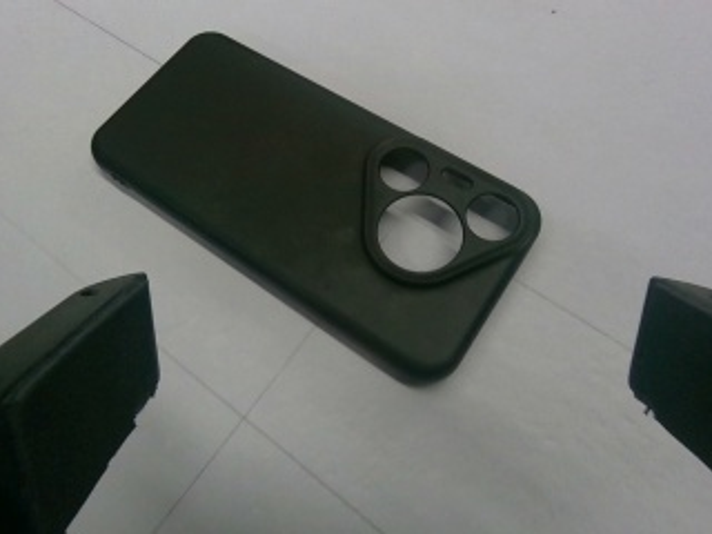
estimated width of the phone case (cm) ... 7.6
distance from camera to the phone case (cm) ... 16.9
